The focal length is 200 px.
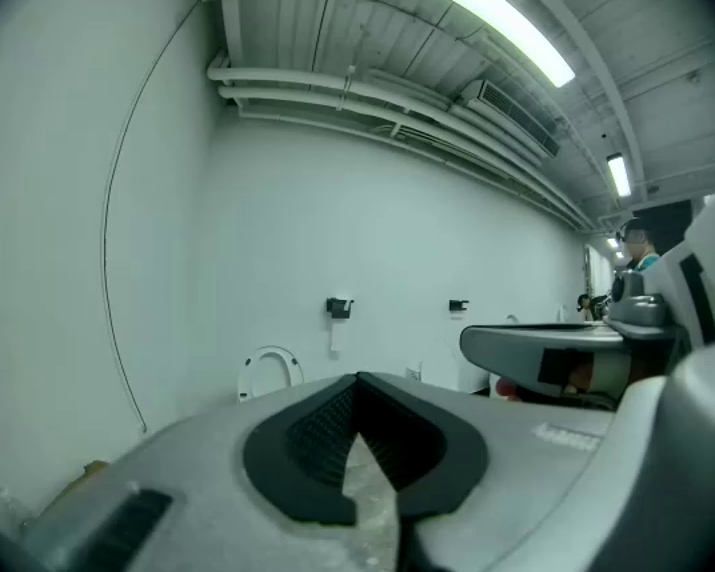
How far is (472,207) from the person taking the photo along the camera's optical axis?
1.889m

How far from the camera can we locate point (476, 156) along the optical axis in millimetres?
1687

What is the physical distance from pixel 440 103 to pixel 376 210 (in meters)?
1.000

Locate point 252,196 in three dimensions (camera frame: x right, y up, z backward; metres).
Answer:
(-0.741, 0.636, -1.251)

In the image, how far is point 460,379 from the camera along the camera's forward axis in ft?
5.742

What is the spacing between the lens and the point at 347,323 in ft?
4.708

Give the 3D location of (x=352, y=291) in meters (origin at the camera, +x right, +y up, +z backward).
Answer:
(-0.034, -0.040, -1.486)

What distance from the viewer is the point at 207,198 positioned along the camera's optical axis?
3.758 feet

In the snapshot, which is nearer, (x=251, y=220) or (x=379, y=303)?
(x=251, y=220)

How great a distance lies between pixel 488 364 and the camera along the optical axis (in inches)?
4.41

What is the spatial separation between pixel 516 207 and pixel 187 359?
3800mm

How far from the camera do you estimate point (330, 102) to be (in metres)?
1.109

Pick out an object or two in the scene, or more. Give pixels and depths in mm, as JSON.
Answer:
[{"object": "raised seat", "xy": [271, 370], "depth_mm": 1039}]

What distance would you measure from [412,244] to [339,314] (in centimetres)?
84.8

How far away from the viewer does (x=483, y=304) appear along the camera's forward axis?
1.921 meters

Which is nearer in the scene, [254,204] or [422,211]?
[254,204]

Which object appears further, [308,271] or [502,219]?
[502,219]

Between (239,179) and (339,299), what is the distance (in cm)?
114.1
